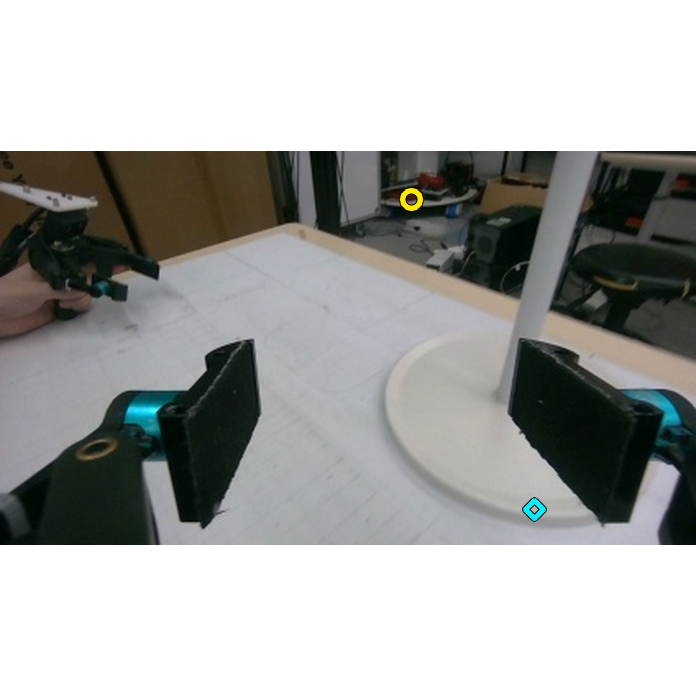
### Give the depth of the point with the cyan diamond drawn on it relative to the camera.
21.9 centimetres

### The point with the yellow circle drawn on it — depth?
291.4 centimetres

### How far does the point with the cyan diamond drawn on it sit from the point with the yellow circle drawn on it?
302.5 centimetres

